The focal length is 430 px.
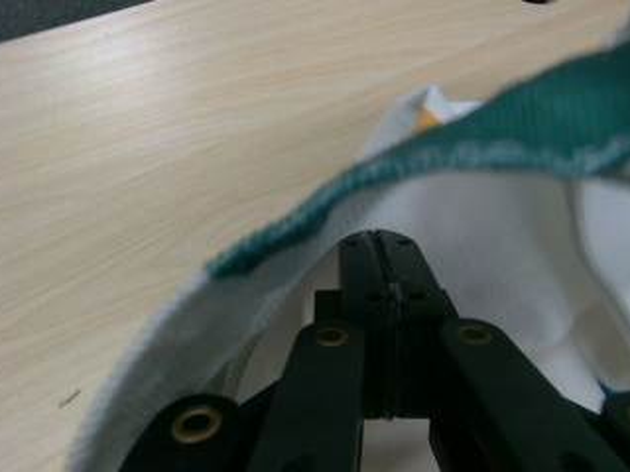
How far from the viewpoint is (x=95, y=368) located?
19.1 centimetres

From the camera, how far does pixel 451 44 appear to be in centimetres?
28.7

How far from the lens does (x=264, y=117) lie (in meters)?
0.25

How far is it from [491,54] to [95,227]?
0.27 m

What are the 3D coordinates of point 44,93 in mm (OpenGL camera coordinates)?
(-153, 81, -250)

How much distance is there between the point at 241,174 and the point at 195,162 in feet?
0.08

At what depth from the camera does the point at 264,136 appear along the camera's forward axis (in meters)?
0.25

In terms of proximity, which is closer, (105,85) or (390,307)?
(390,307)

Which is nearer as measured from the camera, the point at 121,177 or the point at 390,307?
the point at 390,307

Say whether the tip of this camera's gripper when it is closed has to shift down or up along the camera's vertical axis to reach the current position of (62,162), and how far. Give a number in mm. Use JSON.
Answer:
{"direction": "up", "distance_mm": 46}

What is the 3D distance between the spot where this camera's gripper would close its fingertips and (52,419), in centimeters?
15.8

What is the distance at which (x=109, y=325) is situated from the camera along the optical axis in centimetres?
20.0

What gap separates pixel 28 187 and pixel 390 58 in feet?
0.73

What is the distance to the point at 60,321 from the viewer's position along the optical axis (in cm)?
19.9

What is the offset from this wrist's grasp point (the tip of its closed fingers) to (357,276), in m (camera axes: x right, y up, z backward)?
(-0.007, -0.001, 0.020)

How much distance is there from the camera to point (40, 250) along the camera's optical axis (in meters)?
0.21

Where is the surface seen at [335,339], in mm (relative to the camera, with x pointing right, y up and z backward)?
(4, -18, -74)

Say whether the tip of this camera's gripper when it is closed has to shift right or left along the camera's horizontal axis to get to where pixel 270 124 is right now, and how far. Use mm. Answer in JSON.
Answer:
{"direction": "left", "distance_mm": 42}

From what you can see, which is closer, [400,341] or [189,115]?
[400,341]

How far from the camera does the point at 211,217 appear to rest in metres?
0.23

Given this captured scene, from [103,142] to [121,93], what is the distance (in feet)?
0.11

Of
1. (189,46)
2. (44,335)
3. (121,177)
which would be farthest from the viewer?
(189,46)

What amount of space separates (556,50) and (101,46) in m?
0.30

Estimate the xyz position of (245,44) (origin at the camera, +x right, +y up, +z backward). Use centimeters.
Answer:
(-4.4, 12.1, -27.2)

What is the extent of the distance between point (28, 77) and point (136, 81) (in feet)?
0.20

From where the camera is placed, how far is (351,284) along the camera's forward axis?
0.292ft

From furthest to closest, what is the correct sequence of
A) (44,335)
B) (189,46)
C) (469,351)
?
(189,46) → (44,335) → (469,351)
